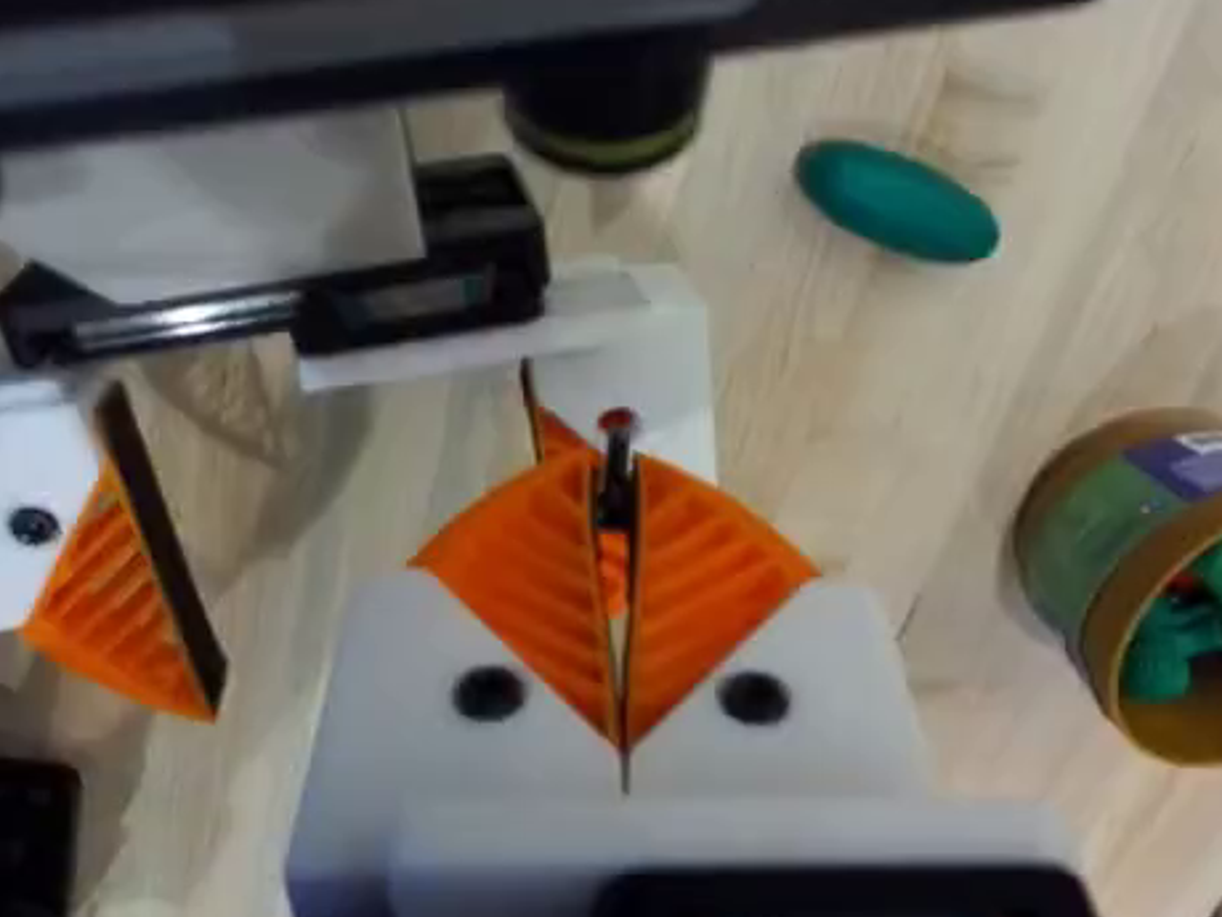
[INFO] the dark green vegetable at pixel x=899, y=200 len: 9 centimetres
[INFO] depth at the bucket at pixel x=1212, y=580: 41 centimetres
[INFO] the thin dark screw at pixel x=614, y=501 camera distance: 19 centimetres
